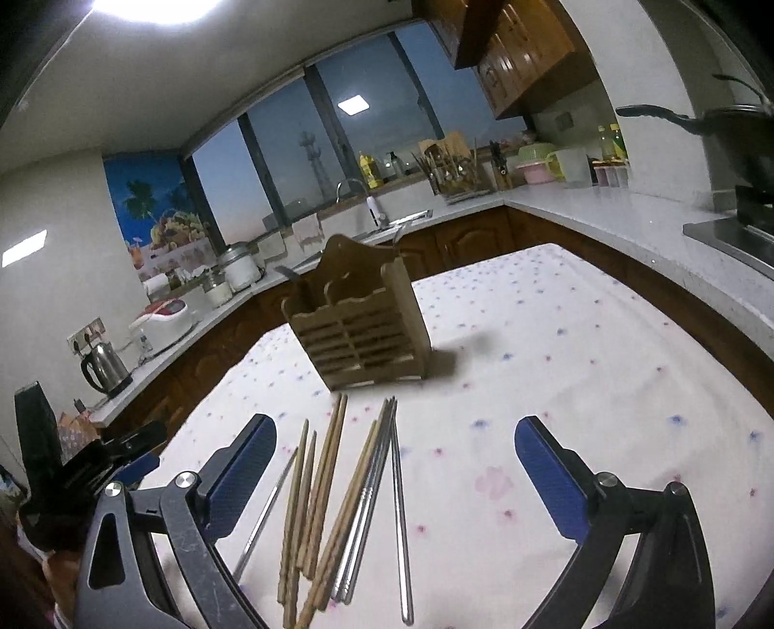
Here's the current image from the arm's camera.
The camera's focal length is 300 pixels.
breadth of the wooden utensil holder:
15.6 centimetres
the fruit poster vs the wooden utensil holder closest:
the wooden utensil holder
